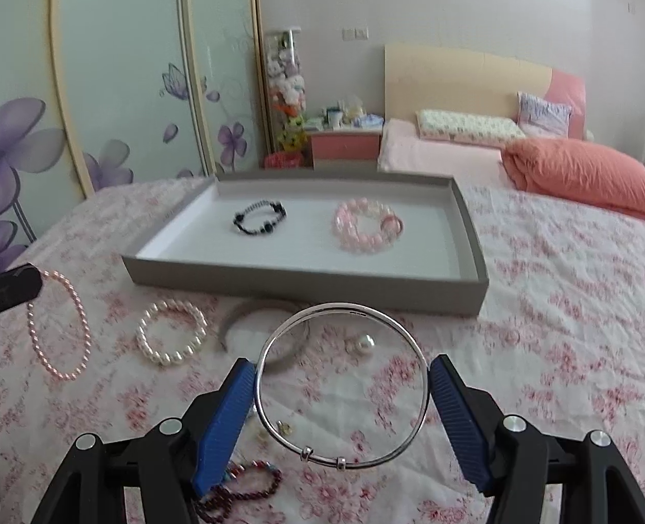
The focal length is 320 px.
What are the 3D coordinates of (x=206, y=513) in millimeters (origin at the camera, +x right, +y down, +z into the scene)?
(-64, 128, 118)

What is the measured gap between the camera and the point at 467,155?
1.403 metres

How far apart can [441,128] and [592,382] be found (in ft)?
5.550

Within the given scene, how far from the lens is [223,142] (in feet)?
5.559

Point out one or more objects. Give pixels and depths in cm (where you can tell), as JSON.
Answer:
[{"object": "dark red bead bracelet", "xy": [236, 492]}, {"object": "white pearl bracelet", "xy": [172, 333]}, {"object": "thin silver bangle", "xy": [342, 463]}, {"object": "grey tray", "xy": [293, 286], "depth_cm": 23.3}, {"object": "loose pearl", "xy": [365, 343], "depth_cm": 20.0}]

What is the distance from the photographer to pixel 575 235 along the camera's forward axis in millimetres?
296

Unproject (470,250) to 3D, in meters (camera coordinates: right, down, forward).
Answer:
(0.127, -0.011, 0.252)

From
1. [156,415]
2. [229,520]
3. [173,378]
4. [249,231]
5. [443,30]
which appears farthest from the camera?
[443,30]

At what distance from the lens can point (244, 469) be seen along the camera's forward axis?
140mm

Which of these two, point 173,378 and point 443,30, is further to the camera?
point 443,30

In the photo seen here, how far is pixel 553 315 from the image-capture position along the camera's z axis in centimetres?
20.4

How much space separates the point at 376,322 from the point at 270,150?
2.319m

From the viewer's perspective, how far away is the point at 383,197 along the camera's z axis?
0.374 m

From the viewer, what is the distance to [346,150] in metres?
1.898

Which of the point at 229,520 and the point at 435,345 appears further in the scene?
the point at 435,345

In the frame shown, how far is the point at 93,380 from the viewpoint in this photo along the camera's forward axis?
0.190 m

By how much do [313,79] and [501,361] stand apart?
2.257 meters

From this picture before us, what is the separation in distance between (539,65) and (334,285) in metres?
2.315
